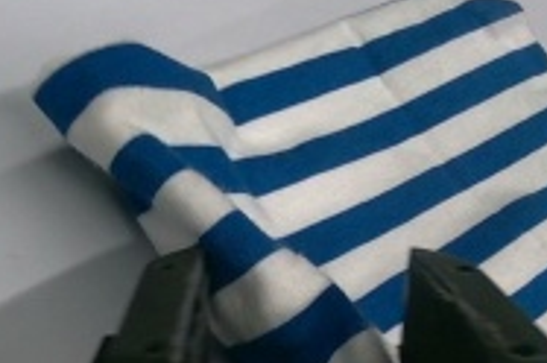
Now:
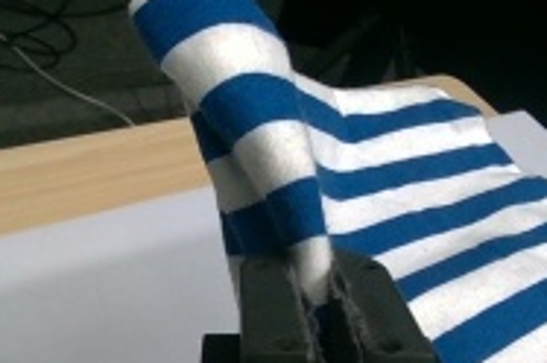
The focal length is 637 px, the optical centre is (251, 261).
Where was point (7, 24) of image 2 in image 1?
out of view
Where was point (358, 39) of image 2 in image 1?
out of view
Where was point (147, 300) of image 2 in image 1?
out of view
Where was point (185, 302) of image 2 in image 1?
out of view
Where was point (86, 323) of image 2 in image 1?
out of view
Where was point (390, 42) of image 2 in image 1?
out of view
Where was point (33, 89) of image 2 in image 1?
out of view
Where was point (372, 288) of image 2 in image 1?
on the gripper
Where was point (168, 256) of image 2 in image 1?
out of view
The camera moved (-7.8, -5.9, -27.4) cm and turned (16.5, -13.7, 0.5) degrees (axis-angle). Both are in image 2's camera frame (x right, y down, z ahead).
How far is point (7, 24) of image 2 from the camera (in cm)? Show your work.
Match in image 1: out of view, so can't triangulate
Depth by eye ≈ 166.4 cm
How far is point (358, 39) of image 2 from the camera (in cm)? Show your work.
Match in image 1: out of view, so can't triangulate
Depth by eye ≈ 167.1 cm
